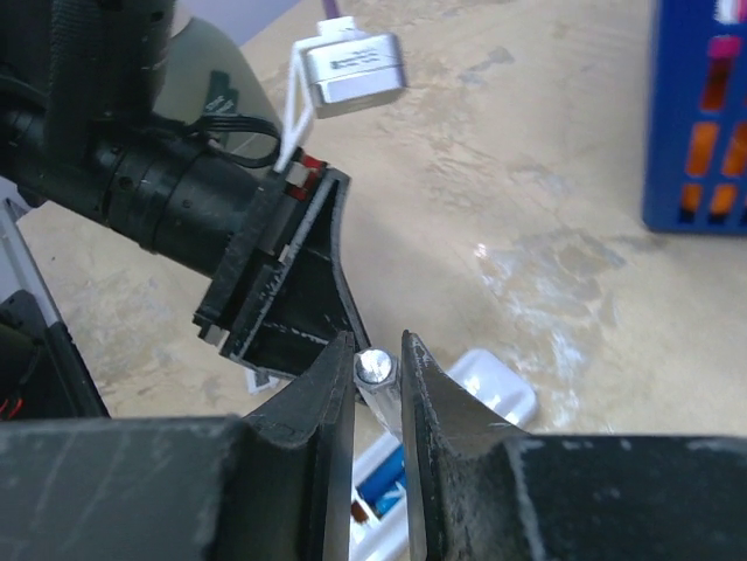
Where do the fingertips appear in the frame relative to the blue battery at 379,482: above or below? above
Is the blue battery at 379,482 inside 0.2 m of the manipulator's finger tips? yes
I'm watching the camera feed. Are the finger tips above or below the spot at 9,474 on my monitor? above
